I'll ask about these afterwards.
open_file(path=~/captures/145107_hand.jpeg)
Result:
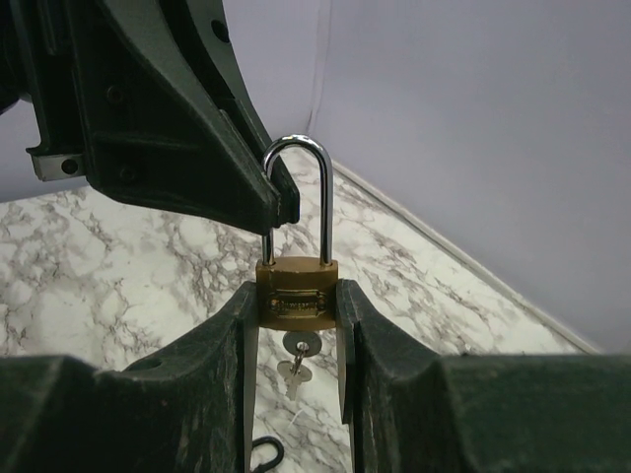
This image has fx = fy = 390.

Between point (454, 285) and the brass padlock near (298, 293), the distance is 54.2cm.
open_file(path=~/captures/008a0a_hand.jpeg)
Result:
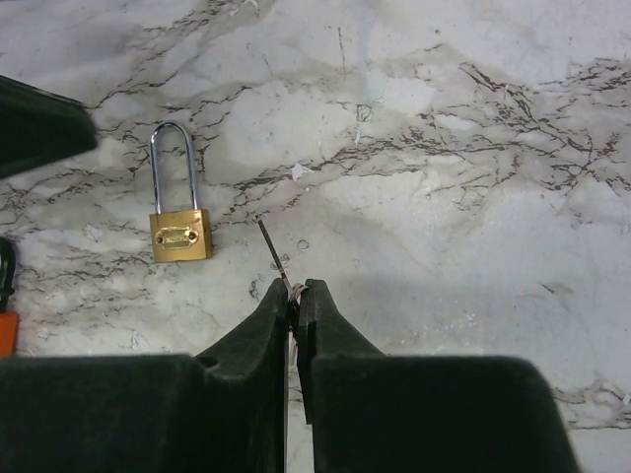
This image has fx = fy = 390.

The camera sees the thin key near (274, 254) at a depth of 20.2cm.
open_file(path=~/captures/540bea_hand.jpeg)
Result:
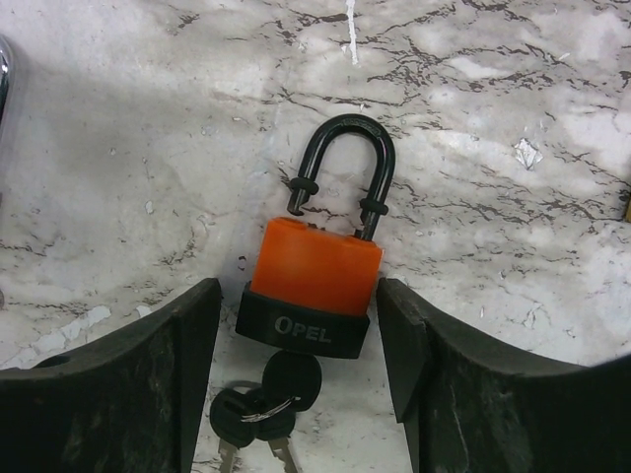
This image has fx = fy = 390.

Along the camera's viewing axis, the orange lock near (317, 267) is 13.0cm out.
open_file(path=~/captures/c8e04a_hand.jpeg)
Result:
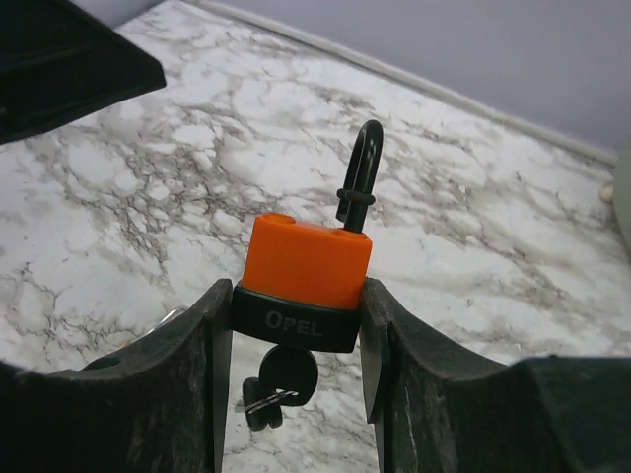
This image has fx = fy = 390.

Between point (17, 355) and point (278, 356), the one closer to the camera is point (278, 356).
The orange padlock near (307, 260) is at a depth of 13.1cm.
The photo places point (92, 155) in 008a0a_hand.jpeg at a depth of 21.5cm.
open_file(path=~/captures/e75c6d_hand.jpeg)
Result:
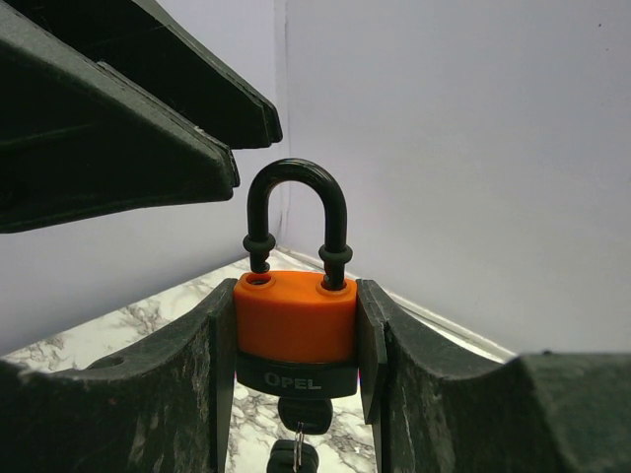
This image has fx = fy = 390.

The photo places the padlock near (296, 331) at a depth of 12.7cm.
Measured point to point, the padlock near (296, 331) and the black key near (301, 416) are 4.2cm apart.
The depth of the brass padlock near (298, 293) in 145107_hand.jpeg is 14.0cm.
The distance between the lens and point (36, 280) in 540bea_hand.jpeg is 15.1cm.
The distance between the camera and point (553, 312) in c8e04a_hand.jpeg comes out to 38.6cm.
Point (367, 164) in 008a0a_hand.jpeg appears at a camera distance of 19.3cm.
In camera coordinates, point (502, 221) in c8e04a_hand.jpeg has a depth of 44.7cm.
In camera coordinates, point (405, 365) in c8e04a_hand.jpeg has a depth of 7.6cm.
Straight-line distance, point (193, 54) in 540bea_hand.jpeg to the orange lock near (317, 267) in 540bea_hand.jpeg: 8.6cm.
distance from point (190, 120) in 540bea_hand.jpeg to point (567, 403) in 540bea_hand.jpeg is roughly 13.5cm
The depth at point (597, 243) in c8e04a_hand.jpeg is 43.7cm.
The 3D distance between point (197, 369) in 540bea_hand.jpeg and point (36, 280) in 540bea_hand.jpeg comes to 8.4cm.
